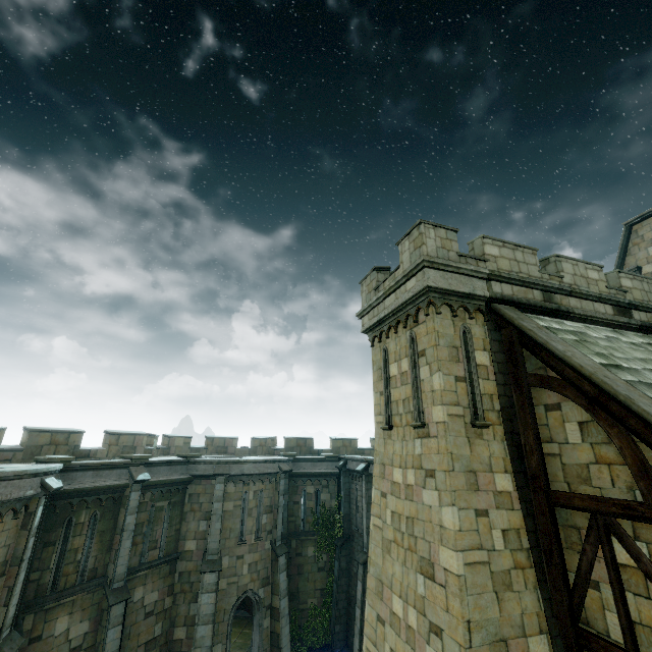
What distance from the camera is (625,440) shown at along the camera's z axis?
19.7 ft

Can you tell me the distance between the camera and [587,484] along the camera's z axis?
655 cm

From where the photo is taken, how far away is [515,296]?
9.38 meters

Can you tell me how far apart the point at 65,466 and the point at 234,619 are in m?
17.7

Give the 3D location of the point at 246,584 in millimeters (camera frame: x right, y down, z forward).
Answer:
(-4201, 13566, 17125)

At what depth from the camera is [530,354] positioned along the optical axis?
810cm

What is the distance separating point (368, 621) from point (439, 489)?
4.94 metres

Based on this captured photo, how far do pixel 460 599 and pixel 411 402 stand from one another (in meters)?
4.11

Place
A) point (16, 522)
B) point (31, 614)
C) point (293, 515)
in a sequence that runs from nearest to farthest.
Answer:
point (16, 522)
point (31, 614)
point (293, 515)

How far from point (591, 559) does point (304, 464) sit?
17869 mm

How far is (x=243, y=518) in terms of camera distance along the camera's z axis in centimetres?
1814

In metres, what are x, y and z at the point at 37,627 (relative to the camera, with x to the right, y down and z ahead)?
(-10.13, 10.56, 11.44)

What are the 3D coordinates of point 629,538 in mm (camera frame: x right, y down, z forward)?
(5393, 3780, 5801)

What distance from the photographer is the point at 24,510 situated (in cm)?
1062

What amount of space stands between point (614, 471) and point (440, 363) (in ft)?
12.2

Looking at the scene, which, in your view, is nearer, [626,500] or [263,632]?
[626,500]

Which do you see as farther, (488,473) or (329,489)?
(329,489)

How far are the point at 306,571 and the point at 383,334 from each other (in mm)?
17758

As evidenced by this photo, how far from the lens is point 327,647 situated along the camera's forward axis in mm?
18781

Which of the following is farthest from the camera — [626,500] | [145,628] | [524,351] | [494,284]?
[145,628]

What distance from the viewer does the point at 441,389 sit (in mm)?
7820

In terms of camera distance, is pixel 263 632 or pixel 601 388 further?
pixel 263 632

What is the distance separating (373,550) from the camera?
9.38 m
